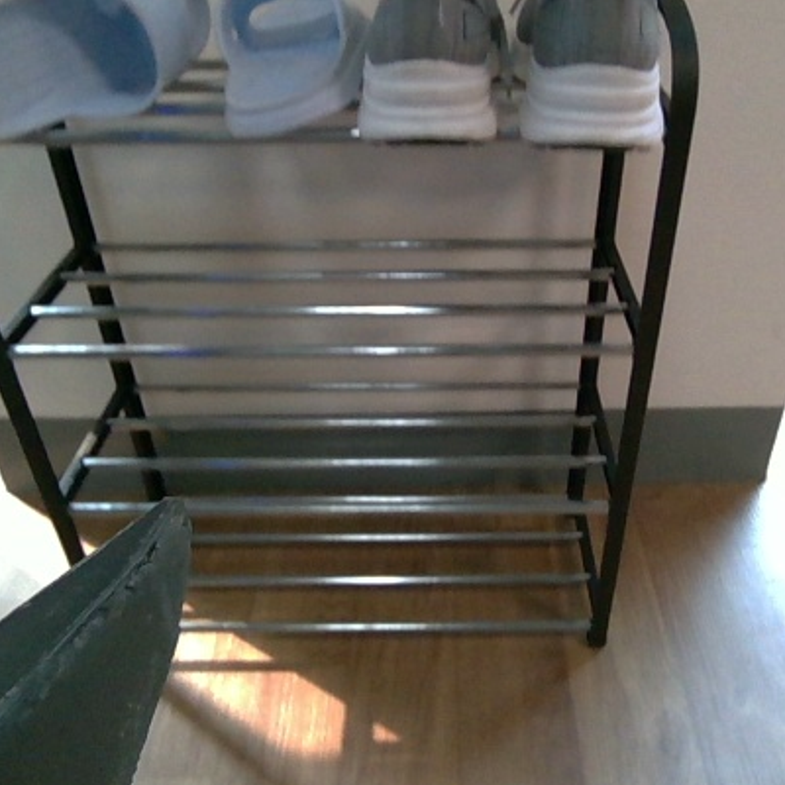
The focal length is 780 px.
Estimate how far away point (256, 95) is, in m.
0.50
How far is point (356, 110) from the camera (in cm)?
52.2
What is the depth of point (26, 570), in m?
0.85
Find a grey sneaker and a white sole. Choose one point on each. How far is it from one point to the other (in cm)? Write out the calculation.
Grey sneaker: at (436, 34), depth ≈ 47.2 cm
White sole: at (418, 99), depth ≈ 49.3 cm
Offset in the image plane ≈ 3.5 cm
Depth offset = 49.3 - 47.2 = 2.1 cm
Straight-line distance = √(offset in the image plane² + depth offset²) = √(3.5² + 2.1²) = 4.1 cm
